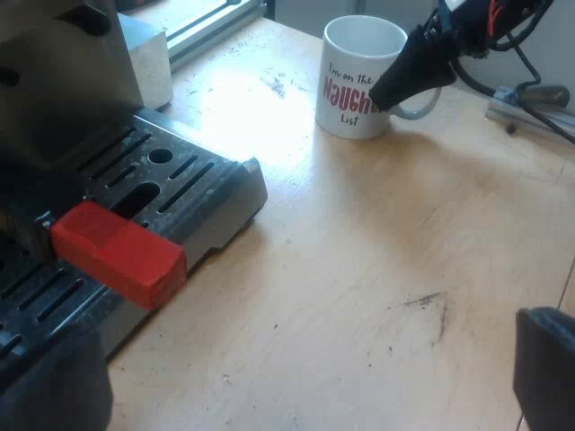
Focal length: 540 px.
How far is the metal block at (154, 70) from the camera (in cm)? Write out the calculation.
True size: about 8.4 cm
Opposite edges: (140, 20), (164, 106)
Apparent size = sqrt((164 - 140)^2 + (106 - 20)^2) = 89 px
Distance from the camera = focal length * true size / apparent size = 540 * 8.4 / 89 = 51.0 cm
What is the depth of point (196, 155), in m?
0.434
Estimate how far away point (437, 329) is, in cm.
40.4
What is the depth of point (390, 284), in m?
0.430
